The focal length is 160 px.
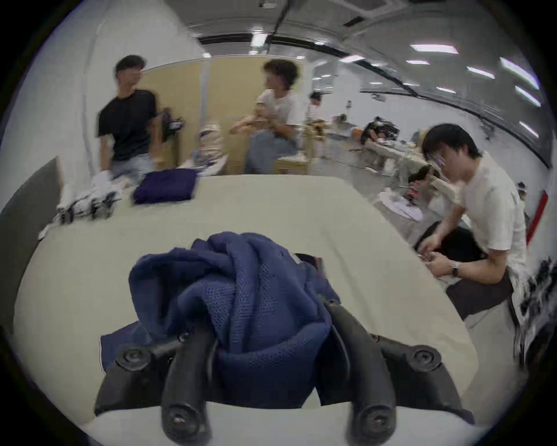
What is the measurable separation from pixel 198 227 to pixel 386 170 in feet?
12.35

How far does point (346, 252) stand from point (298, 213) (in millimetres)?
216

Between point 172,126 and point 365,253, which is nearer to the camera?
point 365,253

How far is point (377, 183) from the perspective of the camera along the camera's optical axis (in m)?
2.36

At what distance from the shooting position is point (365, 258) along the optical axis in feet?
1.40

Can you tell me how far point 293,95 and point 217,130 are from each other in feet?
2.64

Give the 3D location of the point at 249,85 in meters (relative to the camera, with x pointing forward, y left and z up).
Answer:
(1.242, 0.292, 1.369)

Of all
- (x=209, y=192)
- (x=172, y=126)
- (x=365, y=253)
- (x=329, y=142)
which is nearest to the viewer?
(x=365, y=253)

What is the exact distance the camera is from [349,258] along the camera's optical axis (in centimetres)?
42.4

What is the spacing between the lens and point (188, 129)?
1350 millimetres

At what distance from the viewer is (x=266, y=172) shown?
3.713ft

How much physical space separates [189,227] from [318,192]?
55.1cm

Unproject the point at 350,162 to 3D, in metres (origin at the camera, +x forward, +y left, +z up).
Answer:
(3.190, -1.560, 1.323)

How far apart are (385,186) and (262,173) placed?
226.1 cm

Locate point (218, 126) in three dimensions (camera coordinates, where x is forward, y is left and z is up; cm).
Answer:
(141.3, 60.6, 98.4)

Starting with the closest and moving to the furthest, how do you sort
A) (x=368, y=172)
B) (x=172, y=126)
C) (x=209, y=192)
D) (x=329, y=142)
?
(x=209, y=192)
(x=172, y=126)
(x=368, y=172)
(x=329, y=142)

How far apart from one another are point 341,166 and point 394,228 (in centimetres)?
257.7

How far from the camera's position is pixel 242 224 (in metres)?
0.50

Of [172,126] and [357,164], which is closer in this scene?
[172,126]

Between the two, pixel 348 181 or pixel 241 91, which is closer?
pixel 241 91

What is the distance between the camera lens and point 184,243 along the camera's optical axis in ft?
1.36

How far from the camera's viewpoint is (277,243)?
44.9 cm

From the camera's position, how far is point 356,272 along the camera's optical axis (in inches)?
15.23
